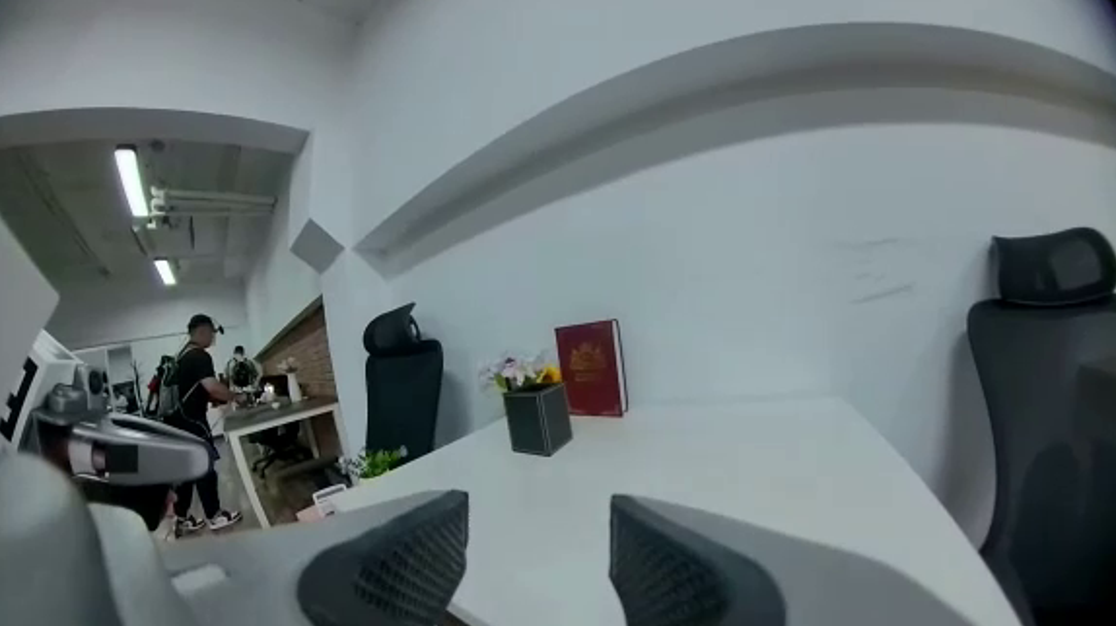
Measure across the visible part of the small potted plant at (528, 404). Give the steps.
Actual size ≈ 11.8 cm
Opposite edges: (505, 415), (564, 388)
Size in the image = sqrt((564 - 505)^2 + (415 - 388)^2) = 65 px
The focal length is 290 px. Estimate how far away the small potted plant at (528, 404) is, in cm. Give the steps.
Depth = focal length * actual size / size in the image = 290 * 11.8 / 65 = 52.6 cm
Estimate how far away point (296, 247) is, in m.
1.174
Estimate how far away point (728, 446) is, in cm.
39.8
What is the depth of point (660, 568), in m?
0.073
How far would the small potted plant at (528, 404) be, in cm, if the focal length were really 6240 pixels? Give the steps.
Depth = focal length * actual size / size in the image = 6240 * 11.8 / 65 = 1132.8 cm
